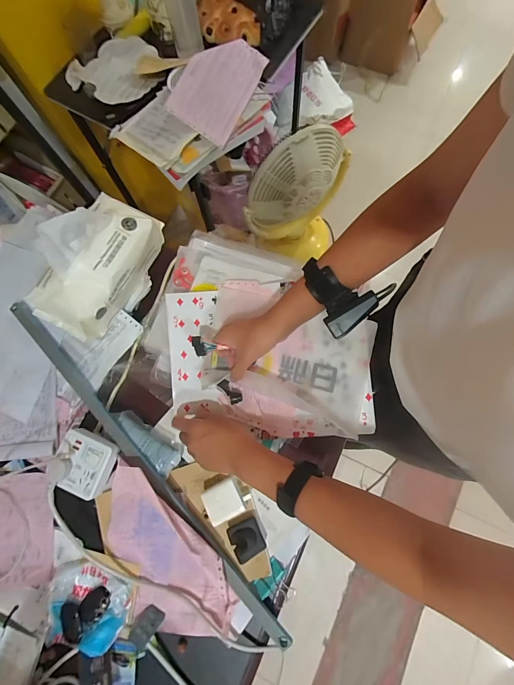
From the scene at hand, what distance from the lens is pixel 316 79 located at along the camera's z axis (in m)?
1.427

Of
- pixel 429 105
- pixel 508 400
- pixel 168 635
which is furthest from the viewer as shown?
pixel 429 105

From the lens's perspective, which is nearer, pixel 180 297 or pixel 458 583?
pixel 458 583

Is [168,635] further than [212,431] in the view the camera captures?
Yes

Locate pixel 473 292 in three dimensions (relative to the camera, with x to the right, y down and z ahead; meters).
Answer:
(0.166, -0.038, 0.244)

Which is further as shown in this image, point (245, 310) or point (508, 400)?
point (245, 310)

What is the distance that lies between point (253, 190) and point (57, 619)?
108.8cm

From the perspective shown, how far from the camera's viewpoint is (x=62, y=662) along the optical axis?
0.489m

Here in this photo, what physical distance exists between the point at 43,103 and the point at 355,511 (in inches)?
43.44

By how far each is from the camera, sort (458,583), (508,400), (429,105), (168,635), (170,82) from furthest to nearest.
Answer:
(429,105) → (170,82) → (168,635) → (458,583) → (508,400)

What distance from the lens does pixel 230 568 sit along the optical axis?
0.476m

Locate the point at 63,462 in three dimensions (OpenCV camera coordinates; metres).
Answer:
(-0.297, 0.184, 0.488)

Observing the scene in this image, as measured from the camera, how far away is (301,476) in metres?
0.379

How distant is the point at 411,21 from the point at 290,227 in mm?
1294

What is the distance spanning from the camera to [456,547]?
0.901ft

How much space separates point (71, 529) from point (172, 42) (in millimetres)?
1079

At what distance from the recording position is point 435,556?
0.277 meters

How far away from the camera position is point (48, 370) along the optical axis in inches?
22.34

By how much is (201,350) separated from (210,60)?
631 millimetres

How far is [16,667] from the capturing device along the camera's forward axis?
46.5 cm

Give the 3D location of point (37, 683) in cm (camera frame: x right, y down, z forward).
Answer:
(-32.8, 51.0, 47.5)

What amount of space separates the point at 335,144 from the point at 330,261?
85.2 cm

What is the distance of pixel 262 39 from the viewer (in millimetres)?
749
